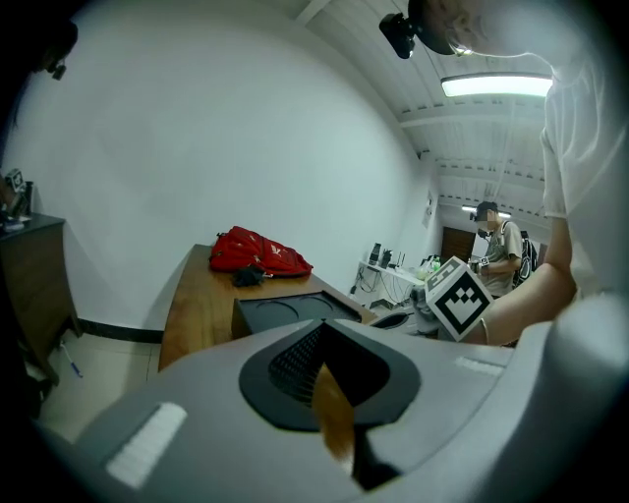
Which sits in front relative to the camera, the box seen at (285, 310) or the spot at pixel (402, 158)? The box seen at (285, 310), I think.
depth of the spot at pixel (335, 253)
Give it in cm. Estimated at 136.5 centimetres.
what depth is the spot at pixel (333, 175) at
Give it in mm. About 1106 millimetres.
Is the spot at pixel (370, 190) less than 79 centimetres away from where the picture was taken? no
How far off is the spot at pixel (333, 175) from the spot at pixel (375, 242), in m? That's roughly 1.007 metres.
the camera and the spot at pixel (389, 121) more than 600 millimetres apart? yes
